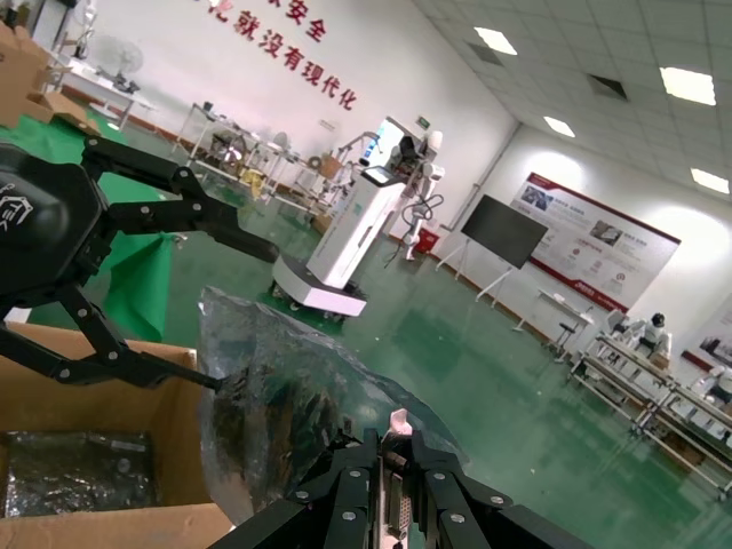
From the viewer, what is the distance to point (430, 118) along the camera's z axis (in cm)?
906.2

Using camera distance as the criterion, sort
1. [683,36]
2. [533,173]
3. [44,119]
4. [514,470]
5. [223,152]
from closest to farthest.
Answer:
[44,119] < [514,470] < [683,36] < [223,152] < [533,173]

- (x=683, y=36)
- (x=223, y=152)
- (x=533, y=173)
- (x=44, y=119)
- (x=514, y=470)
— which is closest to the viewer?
(x=44, y=119)

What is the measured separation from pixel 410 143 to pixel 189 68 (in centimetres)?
454.0

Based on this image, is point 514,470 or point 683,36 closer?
point 514,470

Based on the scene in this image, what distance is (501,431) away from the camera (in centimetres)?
349.4

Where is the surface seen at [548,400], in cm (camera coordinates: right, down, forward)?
(206.2, 141.5, 511.2)

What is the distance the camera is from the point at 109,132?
6.497ft

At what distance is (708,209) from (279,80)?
7.72m

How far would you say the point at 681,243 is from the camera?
26.083 feet

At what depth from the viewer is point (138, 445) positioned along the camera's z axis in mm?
584

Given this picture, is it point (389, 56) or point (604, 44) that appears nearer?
point (604, 44)

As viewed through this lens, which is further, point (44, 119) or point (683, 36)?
point (683, 36)

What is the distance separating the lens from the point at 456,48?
8374 mm

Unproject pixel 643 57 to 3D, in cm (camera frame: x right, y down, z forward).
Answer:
(325.8, -260.5, 524.9)

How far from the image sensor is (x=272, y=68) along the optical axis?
7.08 meters

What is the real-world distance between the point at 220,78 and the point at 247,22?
90.6cm

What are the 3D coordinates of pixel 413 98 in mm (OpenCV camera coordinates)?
(872, -3458, 8655)

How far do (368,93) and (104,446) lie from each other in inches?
330.47

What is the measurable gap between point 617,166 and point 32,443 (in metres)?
10.09

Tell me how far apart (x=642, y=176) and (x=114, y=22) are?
9.09 meters

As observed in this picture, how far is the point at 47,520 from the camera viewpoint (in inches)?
12.67

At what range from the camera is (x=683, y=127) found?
6188 mm
